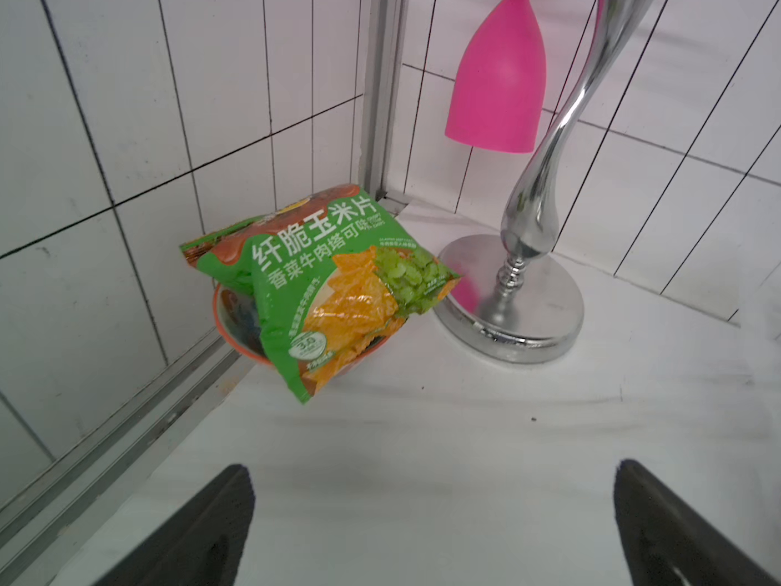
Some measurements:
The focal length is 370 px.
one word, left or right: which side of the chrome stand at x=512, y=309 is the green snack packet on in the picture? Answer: Left
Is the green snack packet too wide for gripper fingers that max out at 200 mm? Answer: No
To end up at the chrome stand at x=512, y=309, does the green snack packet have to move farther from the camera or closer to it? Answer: Farther
